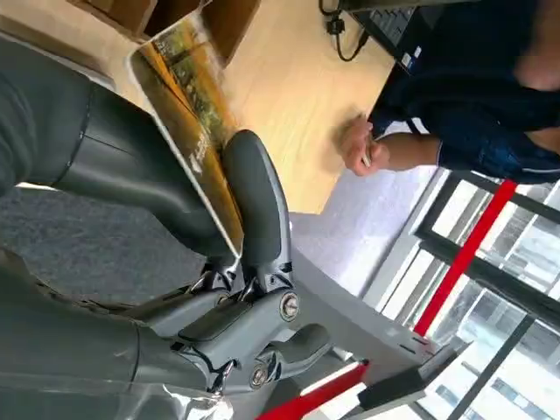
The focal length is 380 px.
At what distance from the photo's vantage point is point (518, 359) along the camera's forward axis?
133.11 inches

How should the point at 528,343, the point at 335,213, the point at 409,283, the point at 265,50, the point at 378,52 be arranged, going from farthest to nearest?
the point at 409,283 → the point at 528,343 → the point at 335,213 → the point at 378,52 → the point at 265,50

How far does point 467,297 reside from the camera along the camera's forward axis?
3.756 metres

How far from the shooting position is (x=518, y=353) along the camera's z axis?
11.096ft

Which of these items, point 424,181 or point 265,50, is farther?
point 424,181

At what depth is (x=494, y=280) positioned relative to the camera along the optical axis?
3.404 metres

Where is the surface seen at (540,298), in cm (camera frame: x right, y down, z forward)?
(210.8, 72.2, 314.1)

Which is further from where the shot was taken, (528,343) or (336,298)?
(528,343)

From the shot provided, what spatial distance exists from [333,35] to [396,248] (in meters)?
3.618

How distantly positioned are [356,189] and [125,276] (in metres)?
1.722

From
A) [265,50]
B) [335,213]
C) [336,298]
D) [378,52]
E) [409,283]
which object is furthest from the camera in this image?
[409,283]

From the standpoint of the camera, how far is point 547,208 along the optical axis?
3.319m

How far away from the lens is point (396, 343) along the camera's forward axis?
4.142 feet

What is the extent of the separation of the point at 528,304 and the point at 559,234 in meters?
0.622

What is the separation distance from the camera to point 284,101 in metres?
0.541

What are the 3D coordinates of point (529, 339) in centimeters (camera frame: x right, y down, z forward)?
(214.3, 111.2, 332.1)

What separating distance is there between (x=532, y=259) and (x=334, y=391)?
278.7 cm

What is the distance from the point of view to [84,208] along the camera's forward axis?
1336 mm

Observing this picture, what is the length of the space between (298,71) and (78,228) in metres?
1.158

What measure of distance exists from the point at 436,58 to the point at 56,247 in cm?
132.1

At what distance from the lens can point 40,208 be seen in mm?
1217

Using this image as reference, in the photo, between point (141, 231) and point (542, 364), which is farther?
point (542, 364)

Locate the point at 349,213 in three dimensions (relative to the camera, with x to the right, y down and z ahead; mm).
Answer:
(517, 23, 2869)
